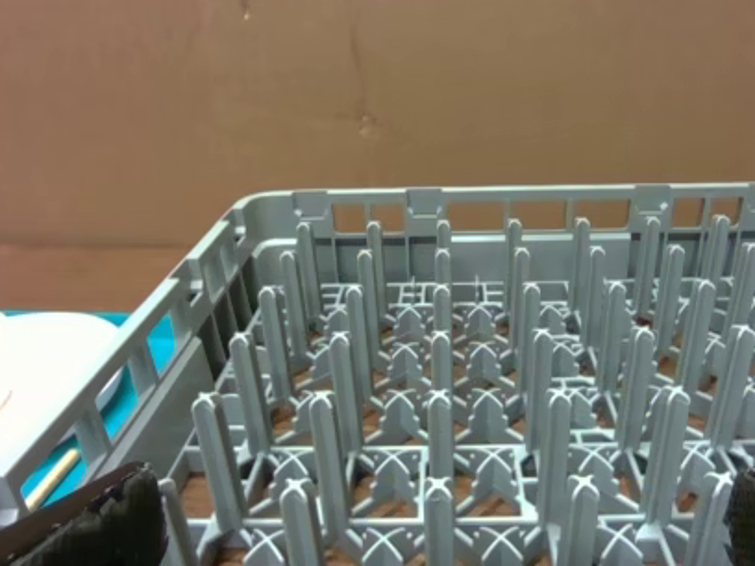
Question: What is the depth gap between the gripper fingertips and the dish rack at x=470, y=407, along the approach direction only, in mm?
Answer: 230

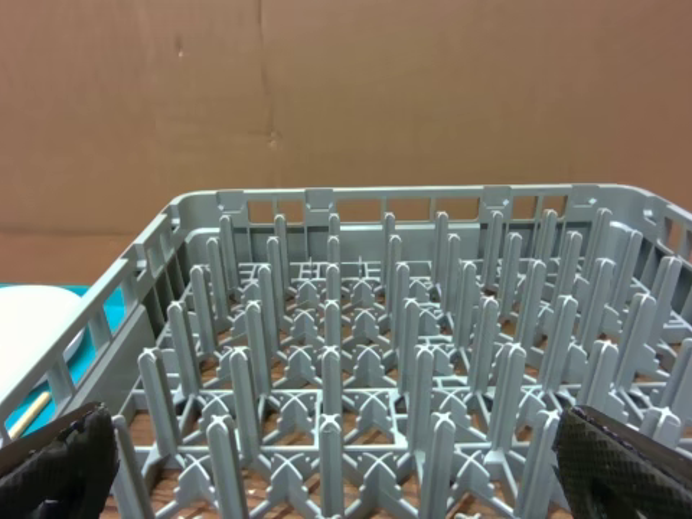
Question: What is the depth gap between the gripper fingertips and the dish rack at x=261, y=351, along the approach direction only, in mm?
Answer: 203

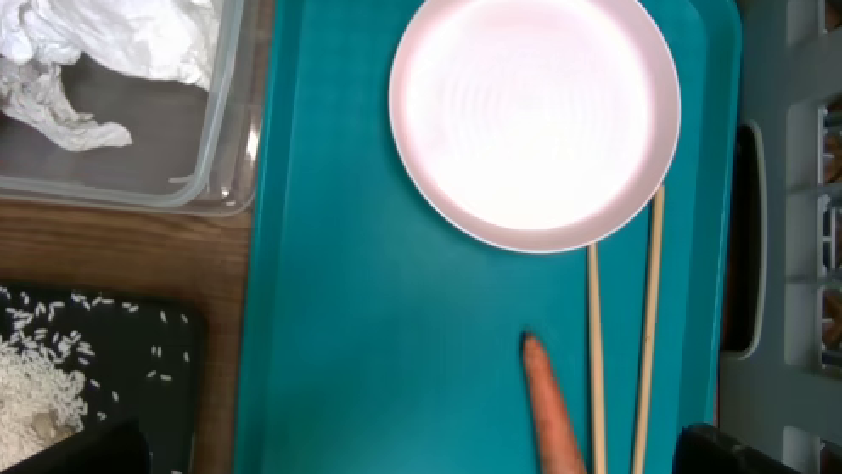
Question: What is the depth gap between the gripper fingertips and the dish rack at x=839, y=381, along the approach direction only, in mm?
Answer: 158

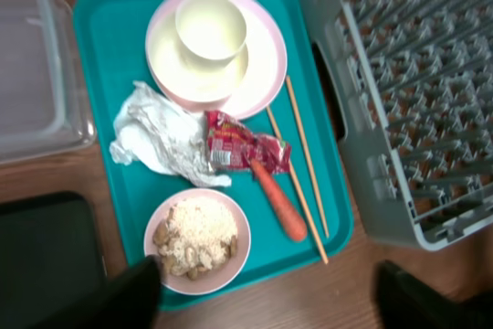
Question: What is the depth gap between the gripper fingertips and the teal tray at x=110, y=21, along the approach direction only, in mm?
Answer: 346

